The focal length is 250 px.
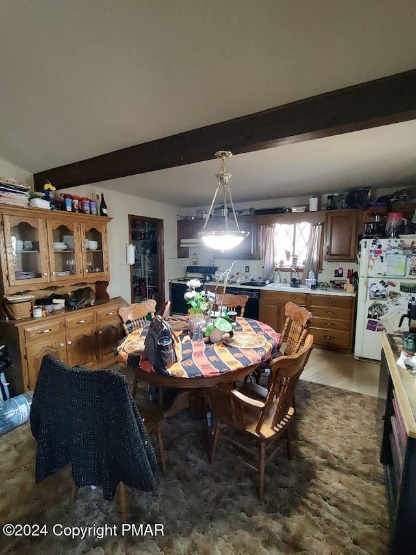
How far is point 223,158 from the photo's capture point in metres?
1.75

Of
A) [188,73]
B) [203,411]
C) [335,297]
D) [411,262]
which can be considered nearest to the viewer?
[188,73]

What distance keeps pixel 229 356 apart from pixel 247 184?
241 cm

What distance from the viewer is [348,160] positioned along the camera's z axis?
2.43m

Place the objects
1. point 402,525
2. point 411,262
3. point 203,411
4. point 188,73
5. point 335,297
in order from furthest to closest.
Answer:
1. point 335,297
2. point 411,262
3. point 203,411
4. point 188,73
5. point 402,525

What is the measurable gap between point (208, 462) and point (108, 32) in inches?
101

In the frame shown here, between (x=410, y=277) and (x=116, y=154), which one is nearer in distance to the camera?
(x=116, y=154)

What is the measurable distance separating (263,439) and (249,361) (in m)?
0.45

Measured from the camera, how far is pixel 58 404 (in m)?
1.22

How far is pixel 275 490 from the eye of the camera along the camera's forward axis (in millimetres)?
1534

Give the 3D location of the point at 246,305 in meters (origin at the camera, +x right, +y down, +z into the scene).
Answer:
(0.65, 0.47, 4.17)

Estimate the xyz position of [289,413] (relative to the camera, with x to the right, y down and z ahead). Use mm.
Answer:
(540, 901, 1646)

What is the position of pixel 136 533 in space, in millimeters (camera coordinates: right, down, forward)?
(-380, 1356, 1315)

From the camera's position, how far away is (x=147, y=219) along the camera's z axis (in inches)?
171

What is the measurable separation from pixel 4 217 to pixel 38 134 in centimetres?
81

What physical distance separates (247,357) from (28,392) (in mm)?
2134

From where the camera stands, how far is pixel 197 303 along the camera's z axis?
2.12 metres

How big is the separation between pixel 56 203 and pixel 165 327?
227 cm

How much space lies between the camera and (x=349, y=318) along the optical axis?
3.46 m

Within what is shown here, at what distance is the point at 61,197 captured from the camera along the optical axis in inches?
118

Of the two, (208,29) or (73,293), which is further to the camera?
(73,293)

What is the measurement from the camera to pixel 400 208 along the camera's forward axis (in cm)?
326

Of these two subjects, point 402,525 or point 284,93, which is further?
point 284,93
